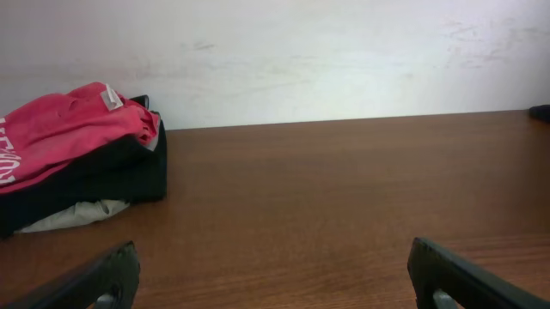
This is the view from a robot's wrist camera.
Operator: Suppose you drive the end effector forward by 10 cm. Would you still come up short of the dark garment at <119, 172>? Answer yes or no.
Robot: yes
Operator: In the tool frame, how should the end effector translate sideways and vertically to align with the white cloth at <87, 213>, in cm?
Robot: 23.0 cm left / 14.0 cm down
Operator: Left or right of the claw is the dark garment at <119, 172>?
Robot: left
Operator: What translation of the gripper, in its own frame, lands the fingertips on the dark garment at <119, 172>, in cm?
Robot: 21.5 cm left / 11.6 cm down / 25.9 cm forward
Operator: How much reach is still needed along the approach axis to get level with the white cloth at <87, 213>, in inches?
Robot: 7.9 in
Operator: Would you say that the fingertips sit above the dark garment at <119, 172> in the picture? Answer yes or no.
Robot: no
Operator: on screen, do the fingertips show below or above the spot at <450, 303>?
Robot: above
